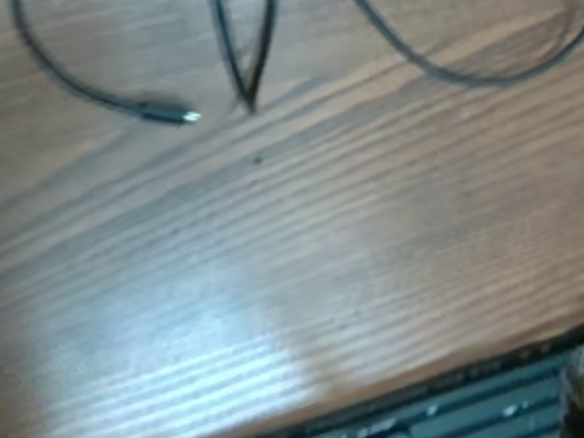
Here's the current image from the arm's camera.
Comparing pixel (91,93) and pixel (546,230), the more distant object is pixel (546,230).
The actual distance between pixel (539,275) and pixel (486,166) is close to 0.08 meters.
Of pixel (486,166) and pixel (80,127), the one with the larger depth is pixel (486,166).
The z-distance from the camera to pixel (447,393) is 0.44 meters.
